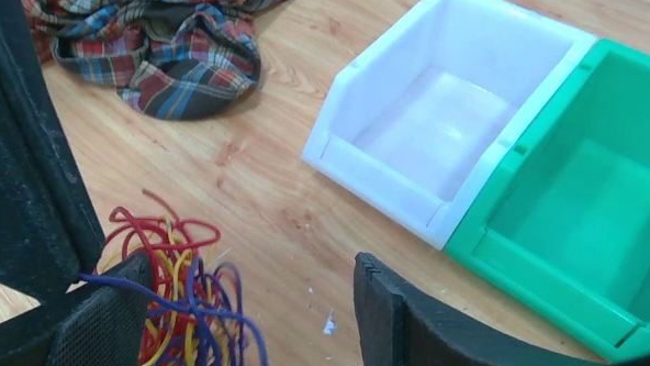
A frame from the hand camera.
The gripper lines up with the white bin near x=439, y=96 by moving to the right.
Horizontal move in the image needed to bring the plaid cloth near x=138, y=8 to the white bin near x=439, y=96: right.
As seen in the photo, from the green bin near x=597, y=231 the gripper is off to the left.
Sliding the white bin near x=439, y=96 over to the green bin near x=597, y=231 would move it in the image in this vertical direction: down.
